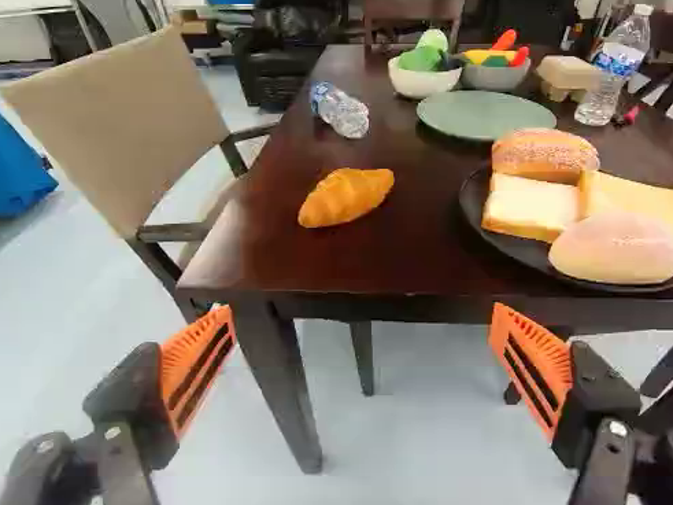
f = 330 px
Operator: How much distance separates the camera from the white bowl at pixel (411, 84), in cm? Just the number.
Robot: 69.9
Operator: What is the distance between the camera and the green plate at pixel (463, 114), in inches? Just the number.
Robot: 25.4
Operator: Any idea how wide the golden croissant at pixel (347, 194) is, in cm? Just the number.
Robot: 6.2
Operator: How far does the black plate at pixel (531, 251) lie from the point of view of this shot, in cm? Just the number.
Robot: 34.3
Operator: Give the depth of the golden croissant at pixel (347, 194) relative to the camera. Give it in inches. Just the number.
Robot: 14.8
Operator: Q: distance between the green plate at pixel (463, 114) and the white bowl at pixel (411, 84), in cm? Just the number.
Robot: 13.9
